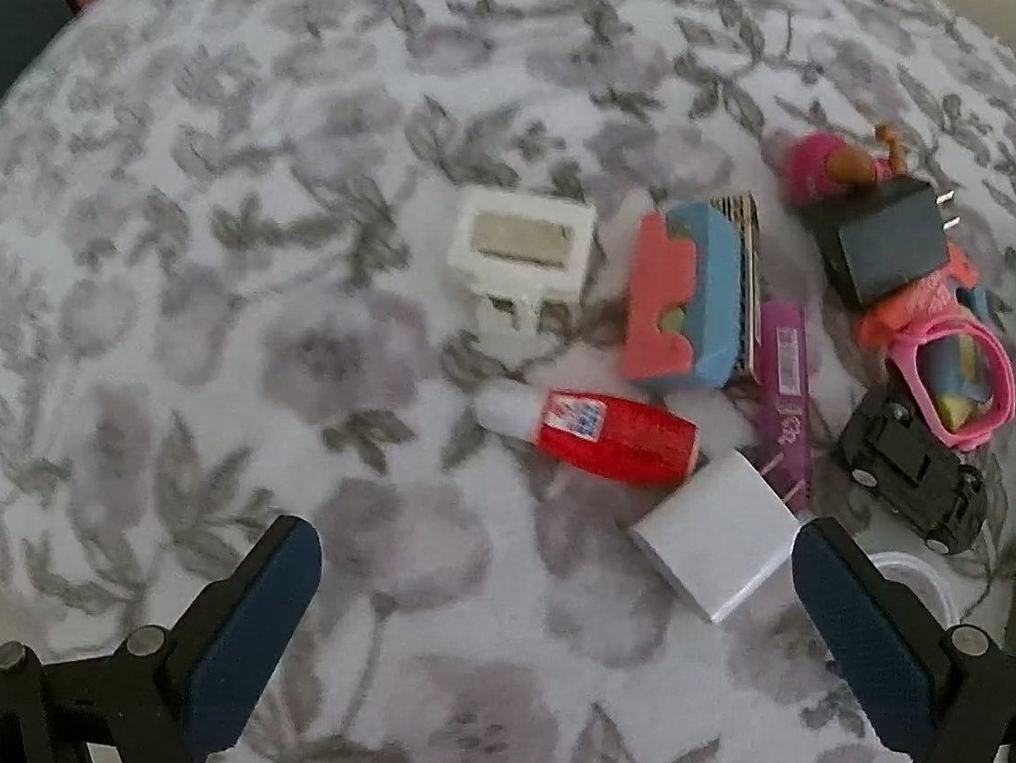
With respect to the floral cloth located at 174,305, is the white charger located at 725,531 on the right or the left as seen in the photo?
Right
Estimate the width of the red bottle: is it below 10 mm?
No
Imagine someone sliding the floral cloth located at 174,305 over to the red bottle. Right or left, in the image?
Right
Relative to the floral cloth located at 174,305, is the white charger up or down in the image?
Down
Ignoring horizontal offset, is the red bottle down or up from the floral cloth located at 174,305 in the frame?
Down
